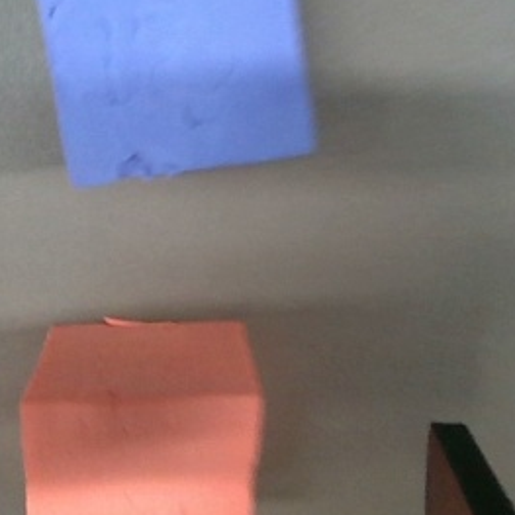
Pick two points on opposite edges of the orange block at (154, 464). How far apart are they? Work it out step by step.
Physical size ≈ 6.0 cm
Endpoints: (26, 468), (257, 461)
Size in pixels = √((257 − 26)² + (468 − 461)²) = 231 px
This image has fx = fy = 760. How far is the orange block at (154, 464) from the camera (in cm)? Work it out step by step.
Distance = focal length × physical size ÷ size in pixels = 760 × 6.0 ÷ 231 = 19.7 cm
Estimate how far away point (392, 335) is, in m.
0.263
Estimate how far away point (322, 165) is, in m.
0.252
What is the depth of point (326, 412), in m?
0.264
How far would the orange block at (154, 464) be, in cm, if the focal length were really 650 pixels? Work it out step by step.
Distance = focal length × physical size ÷ size in pixels = 650 × 6.0 ÷ 231 = 16.9 cm
